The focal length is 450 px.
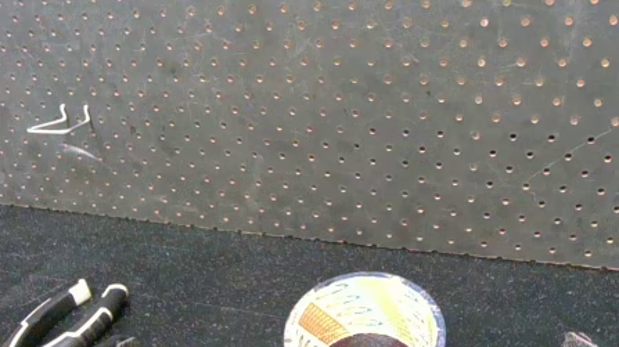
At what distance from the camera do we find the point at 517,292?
0.321 meters

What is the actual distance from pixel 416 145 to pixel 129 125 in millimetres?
262

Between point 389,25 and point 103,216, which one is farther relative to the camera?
point 103,216

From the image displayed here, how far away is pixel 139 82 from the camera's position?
413 mm

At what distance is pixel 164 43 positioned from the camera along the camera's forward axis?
1.281 feet

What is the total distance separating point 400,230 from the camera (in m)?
0.377

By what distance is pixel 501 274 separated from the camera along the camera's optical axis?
1.115ft

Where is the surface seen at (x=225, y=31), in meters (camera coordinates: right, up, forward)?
(-0.064, 0.110, 0.367)

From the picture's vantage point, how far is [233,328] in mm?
323

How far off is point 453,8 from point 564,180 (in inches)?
5.76

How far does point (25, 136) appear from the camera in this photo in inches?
19.16

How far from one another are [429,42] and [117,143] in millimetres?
302

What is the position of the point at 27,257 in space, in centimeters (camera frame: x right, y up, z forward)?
(-25.9, -7.9, 43.7)

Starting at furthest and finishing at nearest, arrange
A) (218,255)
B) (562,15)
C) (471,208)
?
(218,255) > (471,208) > (562,15)

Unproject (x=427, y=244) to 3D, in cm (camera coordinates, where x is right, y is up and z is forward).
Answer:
(10.0, -6.0, 37.4)

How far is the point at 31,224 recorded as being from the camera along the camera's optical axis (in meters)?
0.493

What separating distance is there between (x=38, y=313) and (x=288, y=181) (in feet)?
0.703

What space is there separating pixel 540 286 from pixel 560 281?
0.018m

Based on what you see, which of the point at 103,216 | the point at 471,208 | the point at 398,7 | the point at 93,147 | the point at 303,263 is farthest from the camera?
the point at 103,216

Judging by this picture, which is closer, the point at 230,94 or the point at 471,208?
the point at 471,208

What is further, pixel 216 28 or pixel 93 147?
pixel 93 147

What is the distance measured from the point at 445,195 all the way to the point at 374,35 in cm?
13.4

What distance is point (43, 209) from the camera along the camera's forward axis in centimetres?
52.1
